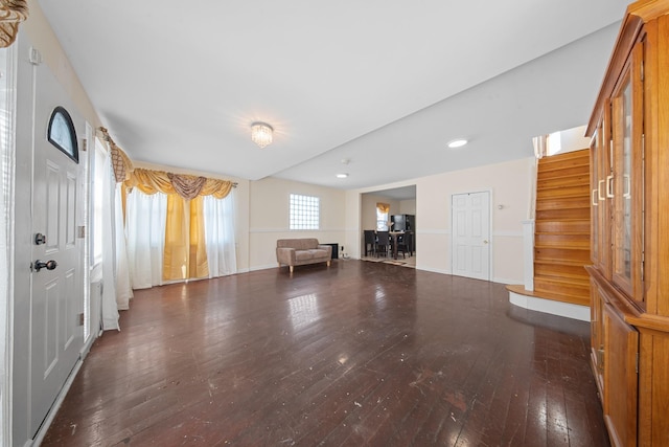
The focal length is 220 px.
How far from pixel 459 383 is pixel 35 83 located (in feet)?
9.86

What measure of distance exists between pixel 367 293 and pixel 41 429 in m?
3.14

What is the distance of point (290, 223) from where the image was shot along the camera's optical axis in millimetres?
6242

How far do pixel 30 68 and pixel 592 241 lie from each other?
361 cm

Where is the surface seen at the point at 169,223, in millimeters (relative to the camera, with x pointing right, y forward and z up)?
(-3164, 4176, 0)

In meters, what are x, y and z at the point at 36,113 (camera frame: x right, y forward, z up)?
(-1.50, 1.09, 0.55)

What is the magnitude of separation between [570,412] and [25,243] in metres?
3.01

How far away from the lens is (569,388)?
4.81ft

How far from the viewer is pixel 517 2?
3.68 ft

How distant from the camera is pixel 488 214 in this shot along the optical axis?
4.39 metres

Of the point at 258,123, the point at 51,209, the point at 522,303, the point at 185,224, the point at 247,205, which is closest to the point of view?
the point at 51,209

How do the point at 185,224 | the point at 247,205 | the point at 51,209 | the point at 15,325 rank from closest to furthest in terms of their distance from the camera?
the point at 15,325 → the point at 51,209 → the point at 185,224 → the point at 247,205

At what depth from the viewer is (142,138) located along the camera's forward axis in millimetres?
2922

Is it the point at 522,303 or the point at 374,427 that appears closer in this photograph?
the point at 374,427

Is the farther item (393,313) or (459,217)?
(459,217)

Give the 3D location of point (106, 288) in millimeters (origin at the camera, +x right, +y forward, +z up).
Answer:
(-2380, 2264, -675)

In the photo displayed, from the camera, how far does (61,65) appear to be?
146 cm

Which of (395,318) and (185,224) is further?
(185,224)

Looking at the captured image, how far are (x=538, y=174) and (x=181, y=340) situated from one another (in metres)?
4.74

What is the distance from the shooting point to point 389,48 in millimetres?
1425

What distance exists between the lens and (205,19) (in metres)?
1.24

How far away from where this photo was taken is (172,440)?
110 centimetres

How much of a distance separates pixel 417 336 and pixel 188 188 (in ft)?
15.0
